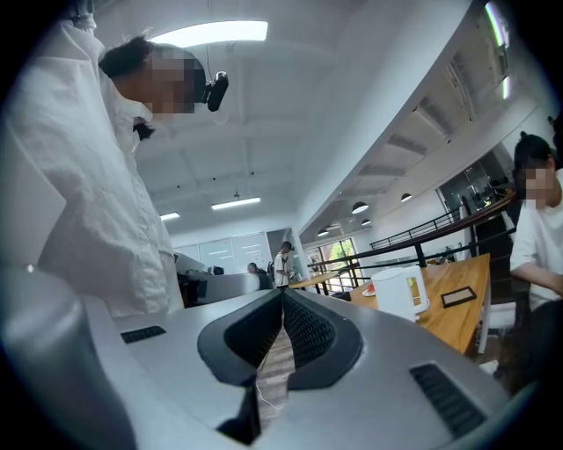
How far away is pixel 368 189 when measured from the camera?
17.020 feet

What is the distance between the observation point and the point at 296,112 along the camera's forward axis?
221.7cm

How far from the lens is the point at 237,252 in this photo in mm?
3955

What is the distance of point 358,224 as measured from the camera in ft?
21.348

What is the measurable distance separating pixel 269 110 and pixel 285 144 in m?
0.945

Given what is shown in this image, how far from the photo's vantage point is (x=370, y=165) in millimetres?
3914

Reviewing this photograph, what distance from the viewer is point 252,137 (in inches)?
100.82

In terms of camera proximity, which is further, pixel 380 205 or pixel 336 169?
pixel 380 205

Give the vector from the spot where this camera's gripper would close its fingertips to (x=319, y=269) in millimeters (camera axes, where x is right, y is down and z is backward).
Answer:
(1035, 1170, -3337)

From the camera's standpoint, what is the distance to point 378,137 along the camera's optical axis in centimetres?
116.2

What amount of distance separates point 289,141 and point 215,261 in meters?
3.937

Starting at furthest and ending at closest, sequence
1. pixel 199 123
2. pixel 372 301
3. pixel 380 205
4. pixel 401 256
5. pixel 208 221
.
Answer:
1. pixel 380 205
2. pixel 401 256
3. pixel 208 221
4. pixel 199 123
5. pixel 372 301

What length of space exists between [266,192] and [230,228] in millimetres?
1683

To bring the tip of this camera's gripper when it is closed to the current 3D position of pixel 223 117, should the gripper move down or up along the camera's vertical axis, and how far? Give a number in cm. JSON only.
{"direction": "up", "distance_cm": 152.1}

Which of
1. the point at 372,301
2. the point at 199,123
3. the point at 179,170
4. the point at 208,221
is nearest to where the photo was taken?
the point at 372,301

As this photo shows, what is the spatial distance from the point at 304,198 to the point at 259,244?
199.4 cm

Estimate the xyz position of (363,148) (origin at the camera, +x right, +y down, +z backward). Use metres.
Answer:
(1.052, -0.984, -1.418)

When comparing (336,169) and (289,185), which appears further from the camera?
(289,185)

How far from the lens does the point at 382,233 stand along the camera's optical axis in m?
5.679

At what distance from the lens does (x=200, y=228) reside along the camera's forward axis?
155.75 inches

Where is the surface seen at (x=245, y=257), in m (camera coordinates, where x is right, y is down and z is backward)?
(-1.106, 1.032, -3.948)

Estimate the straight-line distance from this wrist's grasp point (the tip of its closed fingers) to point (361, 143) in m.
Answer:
2.032

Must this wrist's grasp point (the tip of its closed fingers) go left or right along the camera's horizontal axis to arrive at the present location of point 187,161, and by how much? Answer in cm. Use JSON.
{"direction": "left", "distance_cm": 217.7}

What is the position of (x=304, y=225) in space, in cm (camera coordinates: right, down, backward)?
(68.6, 3.0, -395.0)

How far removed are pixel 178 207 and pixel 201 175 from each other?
172.7 cm

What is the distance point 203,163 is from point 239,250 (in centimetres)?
264.3

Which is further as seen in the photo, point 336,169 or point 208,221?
point 208,221
